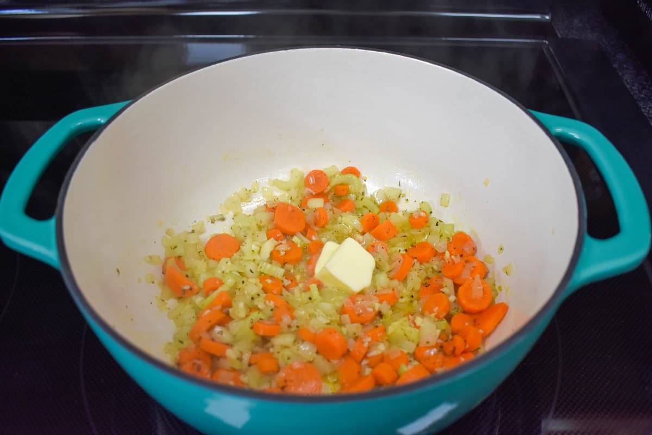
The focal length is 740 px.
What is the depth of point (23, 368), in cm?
44.8
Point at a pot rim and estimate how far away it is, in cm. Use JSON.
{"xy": [321, 397], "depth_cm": 33.2}
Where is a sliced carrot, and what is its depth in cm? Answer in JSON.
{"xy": [300, 379], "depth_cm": 42.7}
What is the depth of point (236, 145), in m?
0.556
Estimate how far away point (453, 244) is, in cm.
52.4
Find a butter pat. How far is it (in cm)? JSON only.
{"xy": [345, 267], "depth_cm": 49.1}
